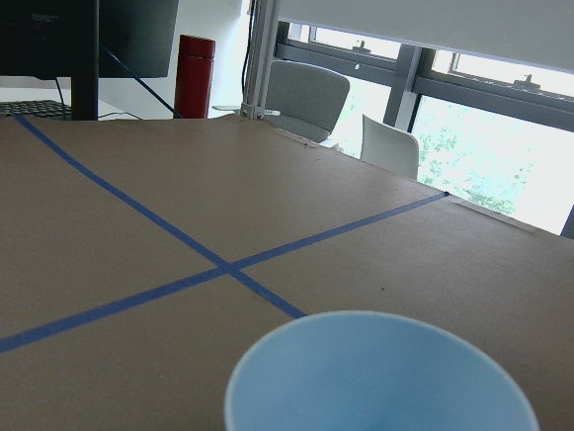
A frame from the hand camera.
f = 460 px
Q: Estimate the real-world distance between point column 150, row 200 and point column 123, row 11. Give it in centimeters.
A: I get 51.3 cm.
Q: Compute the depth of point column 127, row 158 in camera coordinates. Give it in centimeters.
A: Estimated at 52.7 cm.
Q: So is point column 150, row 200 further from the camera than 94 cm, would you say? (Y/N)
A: N
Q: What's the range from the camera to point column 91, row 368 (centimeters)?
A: That's 22.7 cm.
